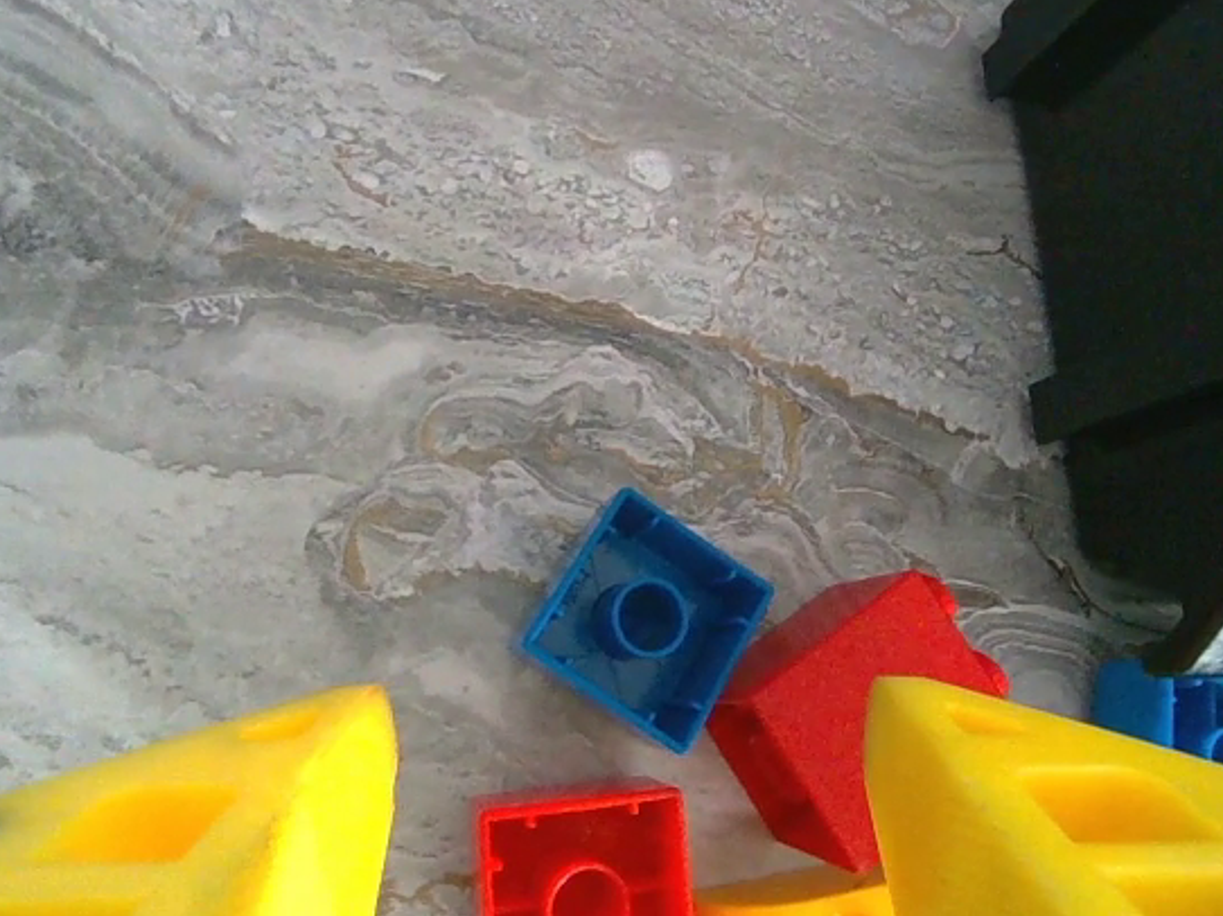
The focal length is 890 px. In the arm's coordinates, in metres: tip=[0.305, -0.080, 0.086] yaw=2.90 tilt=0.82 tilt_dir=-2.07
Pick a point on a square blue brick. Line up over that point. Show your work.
Square blue brick: at (644, 617)
Where the gripper would land: (523, 725)
Error right in the image ~ 0.018 m
Error up in the image ~ 0.018 m
Image right, in the arm's axes = (cos(yaw), sin(yaw)) = (cos(2.90), sin(2.90)) = (-0.971, 0.239)
Image up, in the arm's axes = (-sin(yaw), cos(yaw)) = (-0.239, -0.971)
Move = error right * image right + error up * image up = 0.018 * (-0.971, 0.239) + 0.018 * (-0.239, -0.971) = (-0.022, -0.013) m
Goal = tip + move = (0.305, -0.080) + (-0.022, -0.013) = (0.283, -0.093) m
Distance to move = sqrt((-0.022)**2 + (-0.013)**2) = 0.026 m
Already lined up (within 0.02 m)? 0.026 >= 0.02, so no
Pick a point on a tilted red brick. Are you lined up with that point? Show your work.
Tilted red brick: at (840, 709)
Where the gripper would land: (523, 725)
Error right in the image ~ 0.046 m
Error up in the image ~ 0.002 m
Image right, in the arm's axes = (cos(yaw), sin(yaw)) = (cos(2.90), sin(2.90)) = (-0.971, 0.239)
Image up, in the arm's axes = (-sin(yaw), cos(yaw)) = (-0.239, -0.971)
Move = error right * image right + error up * image up = 0.046 * (-0.971, 0.239) + 0.002 * (-0.239, -0.971) = (-0.045, 0.009) m
Goal = tip + move = (0.305, -0.080) + (-0.045, 0.009) = (0.260, -0.071) m
Distance to move = sqrt((-0.045)**2 + 0.009**2) = 0.046 m
Lined up (within 0.02 m)? 0.046 >= 0.02, so no
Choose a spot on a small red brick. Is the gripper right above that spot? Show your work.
Small red brick: at (585, 867)
Where the gripper would land: (523, 725)
Error right in the image ~ 0.006 m
Error up in the image ~ -0.020 m
Image right, in the arm's axes = (cos(yaw), sin(yaw)) = (cos(2.90), sin(2.90)) = (-0.971, 0.239)
Image up, in the arm's axes = (-sin(yaw), cos(yaw)) = (-0.239, -0.971)
Move = error right * image right + error up * image up = 0.006 * (-0.971, 0.239) + (-0.020) * (-0.239, -0.971) = (-0.001, 0.021) m
Goal = tip + move = (0.305, -0.080) + (-0.001, 0.021) = (0.304, -0.059) m
Distance to move = sqrt((-0.001)**2 + 0.021**2) = 0.021 m
Lined up (within 0.02 m)? 0.021 >= 0.02, so no
